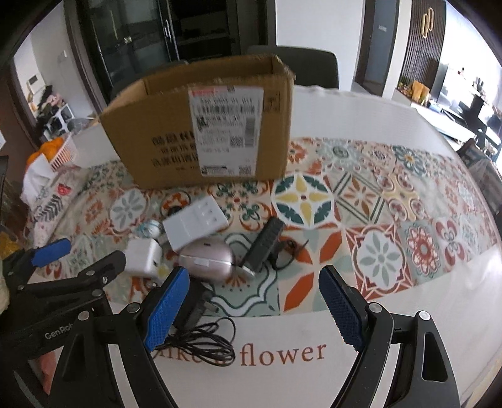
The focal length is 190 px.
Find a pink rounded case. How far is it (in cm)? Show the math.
Pixel: (207, 259)
Opposite edges: (201, 279), (213, 236)
Size in the image = sqrt((213 - 201)^2 + (279 - 236)^2) = 45 px
Real size ≈ 4.8 cm
Depth = focal length * real size / size in the image = 190 * 4.8 / 45 = 20.3 cm
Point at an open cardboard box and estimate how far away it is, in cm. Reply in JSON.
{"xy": [204, 126], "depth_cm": 19.2}
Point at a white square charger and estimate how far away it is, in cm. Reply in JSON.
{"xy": [144, 257], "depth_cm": 19.4}
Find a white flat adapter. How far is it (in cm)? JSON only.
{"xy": [194, 223], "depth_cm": 22.9}
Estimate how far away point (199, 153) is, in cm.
22.5
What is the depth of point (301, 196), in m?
0.264
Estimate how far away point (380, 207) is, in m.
0.247
